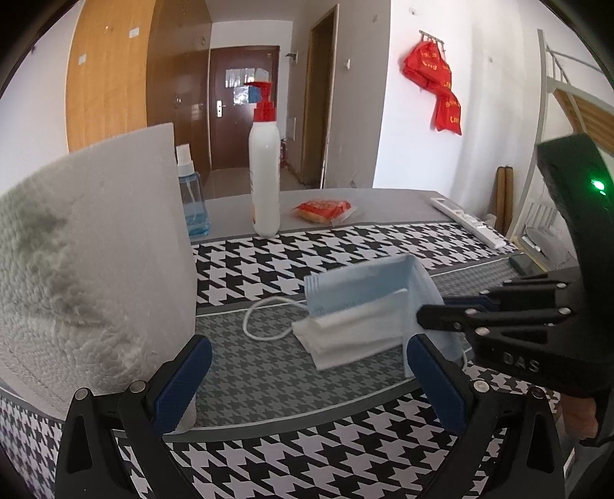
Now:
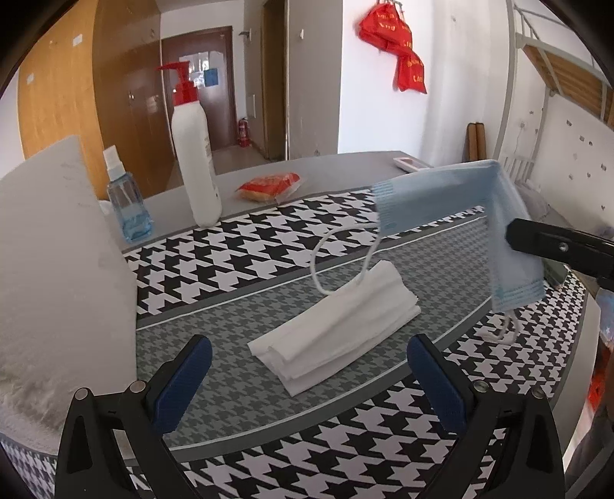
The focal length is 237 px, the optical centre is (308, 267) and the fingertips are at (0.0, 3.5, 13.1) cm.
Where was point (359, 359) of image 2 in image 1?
[378, 369]
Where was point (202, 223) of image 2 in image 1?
[261, 232]
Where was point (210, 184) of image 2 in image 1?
[277, 199]
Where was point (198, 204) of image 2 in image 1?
[261, 215]
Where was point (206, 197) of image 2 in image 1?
[270, 210]
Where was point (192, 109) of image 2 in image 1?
[272, 127]
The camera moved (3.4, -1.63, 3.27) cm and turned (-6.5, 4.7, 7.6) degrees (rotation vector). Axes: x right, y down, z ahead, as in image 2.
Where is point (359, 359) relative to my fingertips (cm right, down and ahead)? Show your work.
Same point in image 1: (378, 369)
Lens distortion: too large to triangulate
Depth ≈ 14.9 cm
Right of the camera ≈ 3.4 cm
Down from the camera ≈ 6.3 cm
Offset = (right, down, depth) − fingertips = (3.4, 6.3, 14.9) − (0.0, 3.5, 13.1) = (3.4, 2.8, 1.8) cm
Between the fingers? no
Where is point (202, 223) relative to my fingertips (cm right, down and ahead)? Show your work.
Same point in image 1: (261, 232)
Lens distortion: too large to triangulate
Depth ≈ 25.2 cm
Right of the camera ≈ -12.4 cm
Down from the camera ≈ -5.1 cm
Offset = (right, down, depth) − fingertips = (-12.4, -5.1, 25.2) − (0.0, 3.5, 13.1) = (-12.4, -8.6, 12.1) cm
Between the fingers? no
